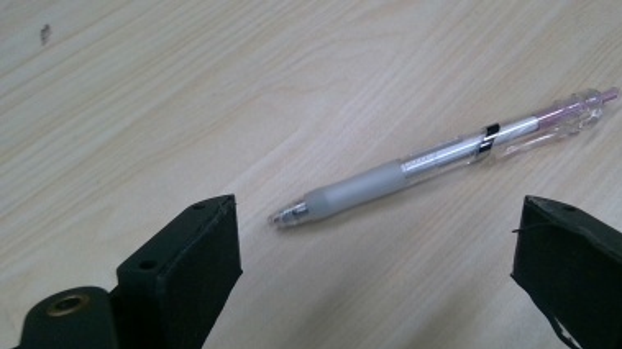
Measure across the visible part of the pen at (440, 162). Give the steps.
Physical size ≈ 15.7 cm
Opposite edges: (273, 224), (618, 97)
Size in the image = √((618 - 273)² + (224 - 97)²) = 368 px
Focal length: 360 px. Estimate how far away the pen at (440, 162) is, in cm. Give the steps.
Depth = focal length · physical size / size in the image = 360 · 15.7 / 368 = 15.4 cm
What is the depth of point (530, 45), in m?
0.167
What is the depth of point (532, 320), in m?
0.124
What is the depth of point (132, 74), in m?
0.184
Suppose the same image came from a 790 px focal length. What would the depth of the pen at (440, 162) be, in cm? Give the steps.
Depth = focal length · physical size / size in the image = 790 · 15.7 / 368 = 33.7 cm
